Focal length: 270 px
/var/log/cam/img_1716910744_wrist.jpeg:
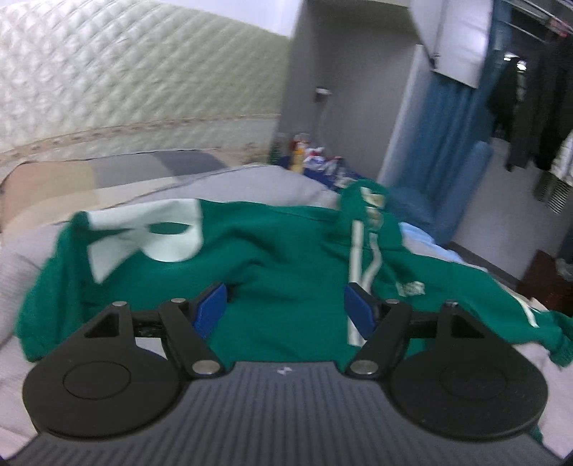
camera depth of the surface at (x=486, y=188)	165.4 centimeters
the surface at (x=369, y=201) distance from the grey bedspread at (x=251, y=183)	28.8 centimeters
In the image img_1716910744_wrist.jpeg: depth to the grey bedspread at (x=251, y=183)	60.3 centimeters
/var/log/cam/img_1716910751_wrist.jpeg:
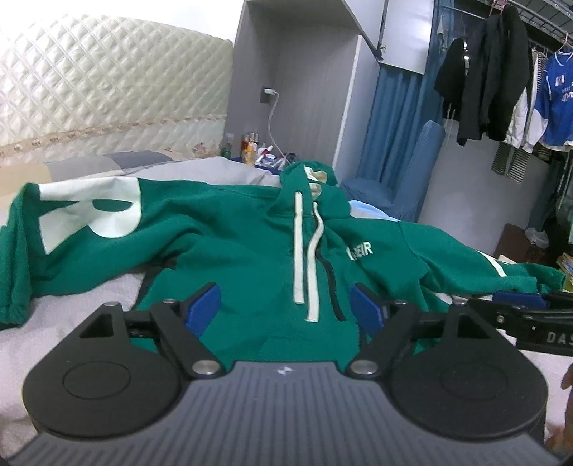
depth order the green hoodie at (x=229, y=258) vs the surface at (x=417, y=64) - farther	the surface at (x=417, y=64)
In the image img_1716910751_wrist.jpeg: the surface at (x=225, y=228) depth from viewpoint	47.9 centimeters
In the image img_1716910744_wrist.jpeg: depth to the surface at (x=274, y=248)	46.8 centimeters
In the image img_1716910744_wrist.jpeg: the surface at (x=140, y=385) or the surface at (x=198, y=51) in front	the surface at (x=140, y=385)
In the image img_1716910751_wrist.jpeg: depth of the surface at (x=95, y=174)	46.3 centimeters
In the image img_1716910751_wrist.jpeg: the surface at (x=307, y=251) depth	49.0 centimeters
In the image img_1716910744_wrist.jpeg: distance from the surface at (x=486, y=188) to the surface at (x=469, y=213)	26.2 centimeters
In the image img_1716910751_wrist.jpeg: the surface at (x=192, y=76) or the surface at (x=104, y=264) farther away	the surface at (x=192, y=76)
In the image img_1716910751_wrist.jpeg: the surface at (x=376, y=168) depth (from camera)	204.9 centimeters
